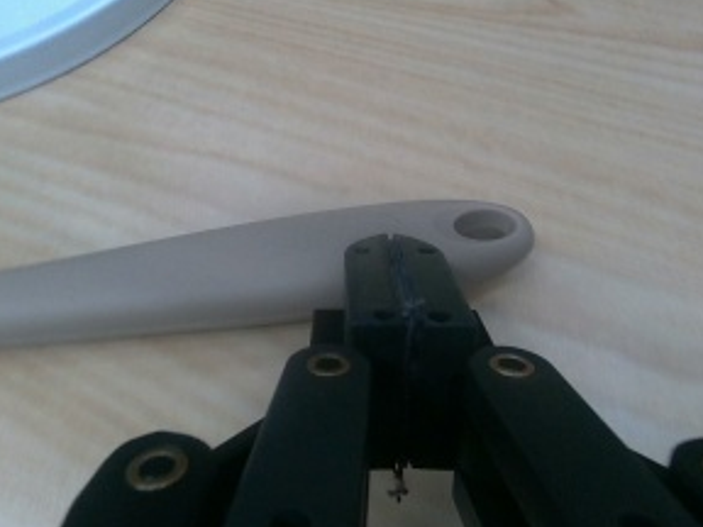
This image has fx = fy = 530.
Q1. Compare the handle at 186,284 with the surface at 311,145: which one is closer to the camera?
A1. the handle at 186,284

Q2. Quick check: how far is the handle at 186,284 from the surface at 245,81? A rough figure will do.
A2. ~7 cm

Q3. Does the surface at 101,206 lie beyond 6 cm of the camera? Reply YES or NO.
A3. YES

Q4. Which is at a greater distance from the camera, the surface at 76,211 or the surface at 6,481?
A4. the surface at 76,211

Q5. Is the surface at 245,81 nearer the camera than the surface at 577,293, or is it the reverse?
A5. the surface at 577,293

